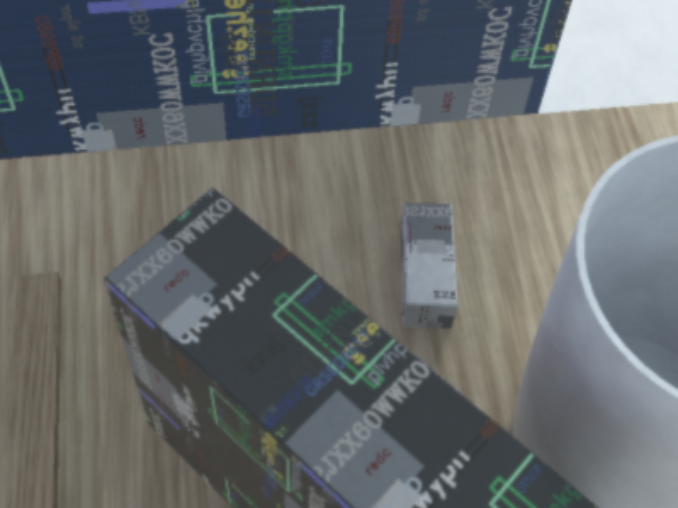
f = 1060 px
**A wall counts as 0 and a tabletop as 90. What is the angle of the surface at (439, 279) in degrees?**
90

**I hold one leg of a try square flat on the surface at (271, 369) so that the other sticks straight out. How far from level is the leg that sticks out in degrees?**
90

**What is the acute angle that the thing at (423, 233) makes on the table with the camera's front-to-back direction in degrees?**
2

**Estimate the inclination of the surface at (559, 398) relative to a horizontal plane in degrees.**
89

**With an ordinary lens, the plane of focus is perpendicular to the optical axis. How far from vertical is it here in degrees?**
60

